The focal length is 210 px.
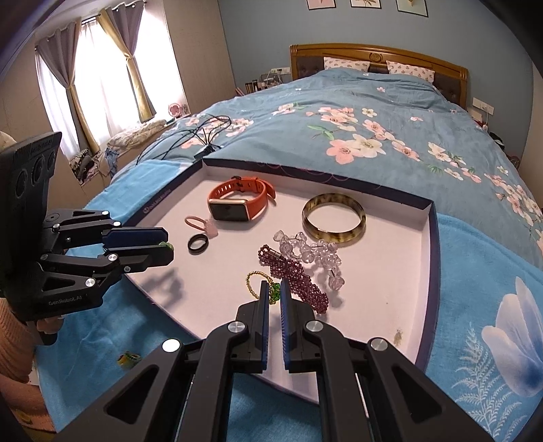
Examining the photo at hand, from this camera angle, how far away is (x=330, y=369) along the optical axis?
5.3cm

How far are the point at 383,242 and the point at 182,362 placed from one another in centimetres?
17.8

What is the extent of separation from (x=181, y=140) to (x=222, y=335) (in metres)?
0.864

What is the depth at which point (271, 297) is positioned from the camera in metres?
0.133

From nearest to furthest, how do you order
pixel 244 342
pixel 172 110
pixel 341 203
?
pixel 244 342, pixel 341 203, pixel 172 110

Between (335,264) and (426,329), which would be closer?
(426,329)

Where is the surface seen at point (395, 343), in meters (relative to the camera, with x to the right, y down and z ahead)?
(0.086, 0.082, 0.106)

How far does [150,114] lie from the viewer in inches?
75.82

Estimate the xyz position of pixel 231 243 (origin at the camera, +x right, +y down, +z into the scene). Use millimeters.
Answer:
(-38, 21, 196)

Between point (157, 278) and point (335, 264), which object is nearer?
point (335, 264)

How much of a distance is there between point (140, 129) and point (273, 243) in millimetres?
2287

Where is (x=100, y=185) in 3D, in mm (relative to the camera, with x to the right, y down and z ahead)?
(-1630, -372, 1487)

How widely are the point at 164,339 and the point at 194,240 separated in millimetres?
104

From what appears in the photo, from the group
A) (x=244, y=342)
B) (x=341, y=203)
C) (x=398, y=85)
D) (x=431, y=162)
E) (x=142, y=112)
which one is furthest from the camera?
(x=142, y=112)

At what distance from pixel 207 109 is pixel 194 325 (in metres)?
1.267

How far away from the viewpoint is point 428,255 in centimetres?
13.6

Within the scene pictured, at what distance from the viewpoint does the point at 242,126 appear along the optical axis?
80.3 centimetres

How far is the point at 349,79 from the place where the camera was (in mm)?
1315

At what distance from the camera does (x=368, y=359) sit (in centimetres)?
5.9

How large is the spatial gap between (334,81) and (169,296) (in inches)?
67.53

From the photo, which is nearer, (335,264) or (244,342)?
(244,342)

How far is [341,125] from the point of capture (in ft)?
1.620

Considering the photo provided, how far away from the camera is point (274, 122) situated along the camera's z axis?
56.0 centimetres
